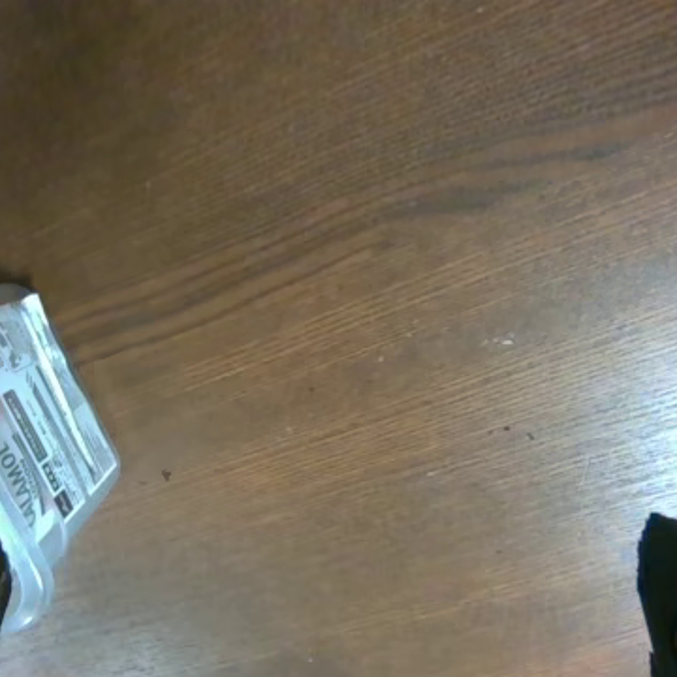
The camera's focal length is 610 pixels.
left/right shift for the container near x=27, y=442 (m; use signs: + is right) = -0.11
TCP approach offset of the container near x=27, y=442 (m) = 0.13
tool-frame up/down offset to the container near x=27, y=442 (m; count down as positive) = 0.07
